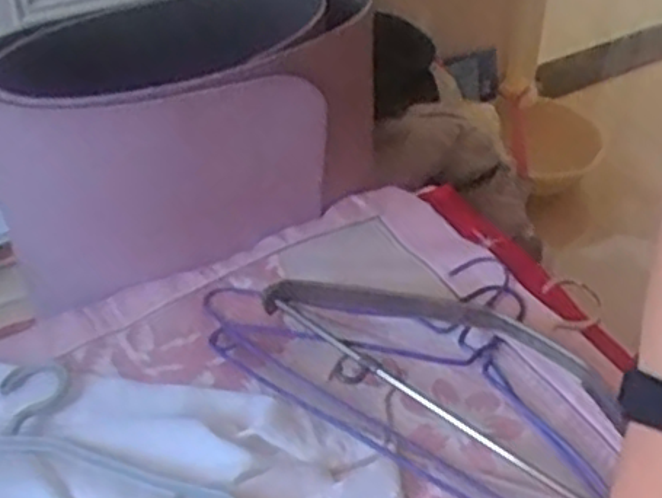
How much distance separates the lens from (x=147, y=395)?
0.706 m

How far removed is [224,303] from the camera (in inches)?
30.45

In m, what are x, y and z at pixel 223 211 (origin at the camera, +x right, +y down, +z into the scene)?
(-0.100, -0.035, 0.797)

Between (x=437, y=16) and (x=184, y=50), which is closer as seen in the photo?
(x=184, y=50)

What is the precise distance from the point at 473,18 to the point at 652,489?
125.9cm

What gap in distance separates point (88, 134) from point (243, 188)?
0.158 m

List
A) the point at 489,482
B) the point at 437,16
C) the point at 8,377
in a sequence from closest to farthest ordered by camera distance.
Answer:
the point at 489,482 < the point at 8,377 < the point at 437,16

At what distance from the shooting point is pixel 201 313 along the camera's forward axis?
0.767 metres

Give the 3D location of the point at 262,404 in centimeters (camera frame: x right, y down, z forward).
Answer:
(-5.6, 12.6, 69.7)

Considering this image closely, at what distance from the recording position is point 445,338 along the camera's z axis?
0.739m

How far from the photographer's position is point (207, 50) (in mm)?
844

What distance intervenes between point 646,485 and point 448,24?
1204 millimetres

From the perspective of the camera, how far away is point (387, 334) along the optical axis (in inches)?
29.44

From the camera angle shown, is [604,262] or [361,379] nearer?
[361,379]

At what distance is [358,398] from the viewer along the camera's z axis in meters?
0.707

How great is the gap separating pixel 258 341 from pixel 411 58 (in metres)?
0.840

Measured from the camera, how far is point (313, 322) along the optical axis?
29.62 inches

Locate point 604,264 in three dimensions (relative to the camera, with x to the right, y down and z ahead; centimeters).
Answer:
(40.7, 2.3, 127.8)

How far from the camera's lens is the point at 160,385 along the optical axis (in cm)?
71.5

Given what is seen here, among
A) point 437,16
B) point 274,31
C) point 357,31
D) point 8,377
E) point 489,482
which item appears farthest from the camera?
point 437,16

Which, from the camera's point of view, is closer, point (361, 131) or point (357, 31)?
point (357, 31)

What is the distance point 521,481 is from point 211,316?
0.299 meters

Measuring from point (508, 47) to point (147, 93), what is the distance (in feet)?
3.625
